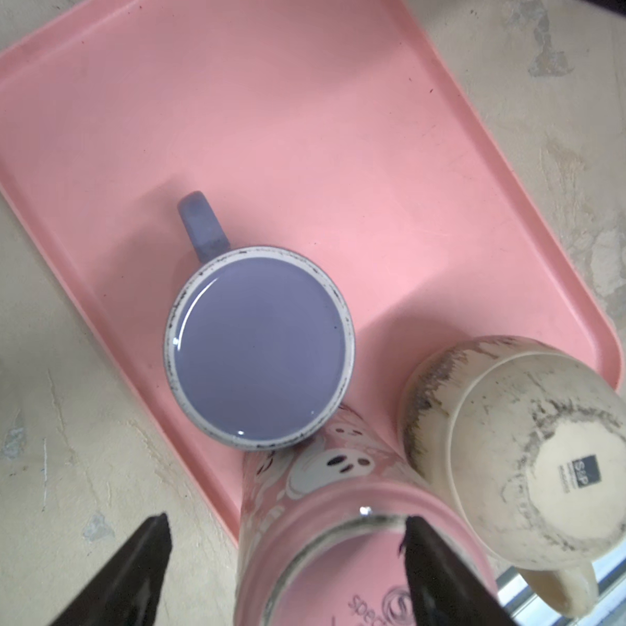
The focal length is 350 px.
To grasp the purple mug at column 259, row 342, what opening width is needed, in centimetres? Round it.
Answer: 7 cm
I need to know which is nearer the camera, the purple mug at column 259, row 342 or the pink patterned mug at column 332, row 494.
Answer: the pink patterned mug
